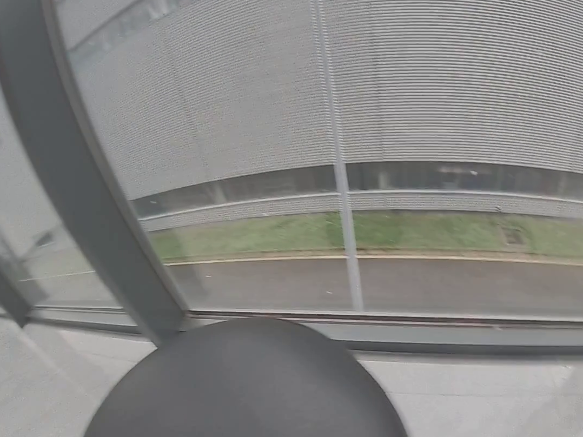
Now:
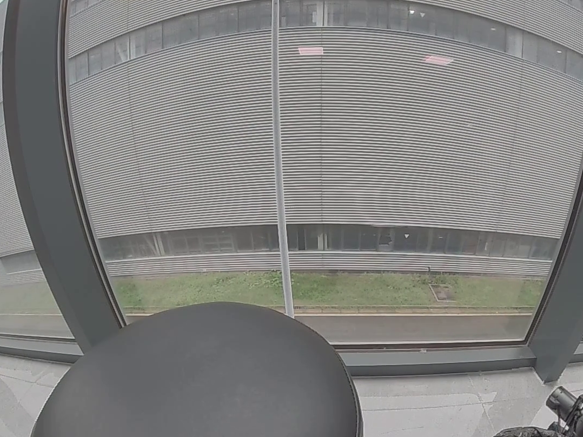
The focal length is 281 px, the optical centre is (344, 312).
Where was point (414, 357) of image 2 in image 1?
[487, 333]
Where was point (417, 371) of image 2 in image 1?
[489, 349]
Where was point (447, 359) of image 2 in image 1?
[523, 338]
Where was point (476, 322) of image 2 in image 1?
[560, 297]
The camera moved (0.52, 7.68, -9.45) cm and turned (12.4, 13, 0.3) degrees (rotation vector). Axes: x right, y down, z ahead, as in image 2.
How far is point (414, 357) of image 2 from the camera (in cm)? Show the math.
In image 1: (487, 333)
Lens distortion: too large to triangulate
Depth ≈ 83.7 cm
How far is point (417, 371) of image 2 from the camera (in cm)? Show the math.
In image 1: (489, 349)
Lens distortion: too large to triangulate
Depth ≈ 82.4 cm
